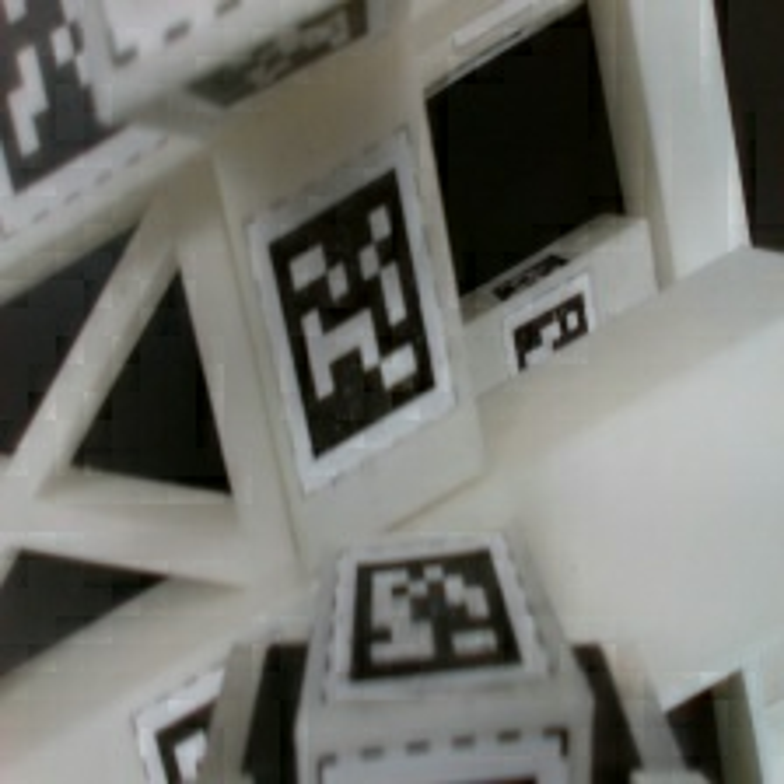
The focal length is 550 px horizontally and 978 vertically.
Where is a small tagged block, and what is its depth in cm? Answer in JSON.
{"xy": [432, 659], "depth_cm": 6.0}
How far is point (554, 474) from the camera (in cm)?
8.1
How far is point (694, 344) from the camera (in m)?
0.085
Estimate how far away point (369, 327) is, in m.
0.080
